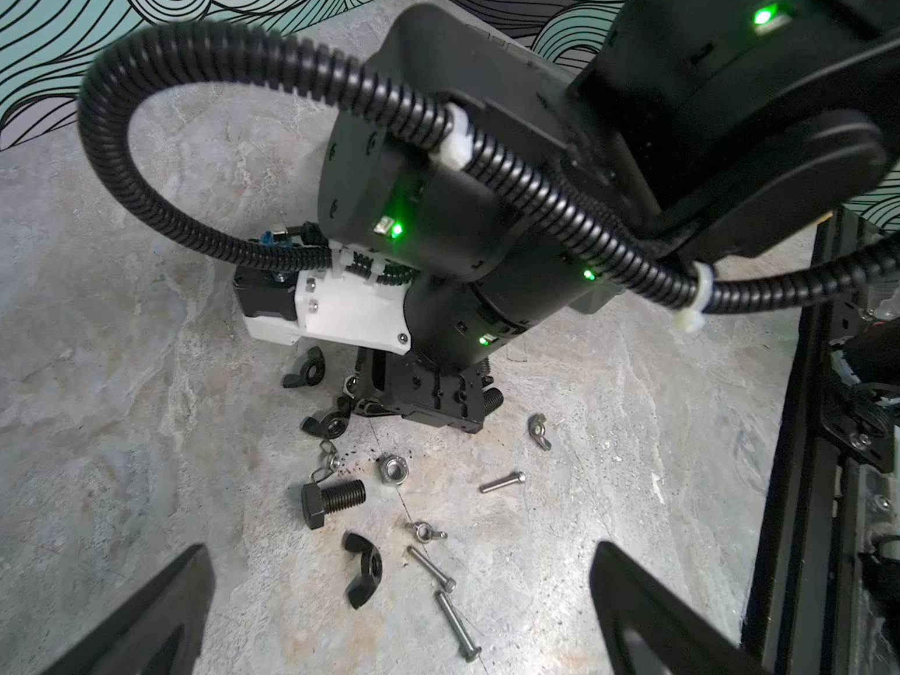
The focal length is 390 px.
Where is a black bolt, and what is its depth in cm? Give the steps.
Pixel: (326, 501)
Edge pixels: (302, 506), (363, 502)
Span in pixels = √((363 - 302)² + (506 - 502)²) = 61 px
True span ≈ 4.0 cm
Distance = focal length · true span / span in pixels = 390 · 4.0 / 61 = 25.6 cm
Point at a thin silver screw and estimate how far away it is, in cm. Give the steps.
Pixel: (517, 476)
Edge pixels: (479, 488), (525, 475)
Span in pixels = √((525 - 479)² + (488 - 475)²) = 48 px
True span ≈ 3.6 cm
Distance = focal length · true span / span in pixels = 390 · 3.6 / 48 = 29.2 cm
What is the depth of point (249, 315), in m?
0.198
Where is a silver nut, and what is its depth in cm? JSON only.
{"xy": [393, 464], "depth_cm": 28.9}
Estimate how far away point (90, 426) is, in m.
0.268
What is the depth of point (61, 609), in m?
0.221
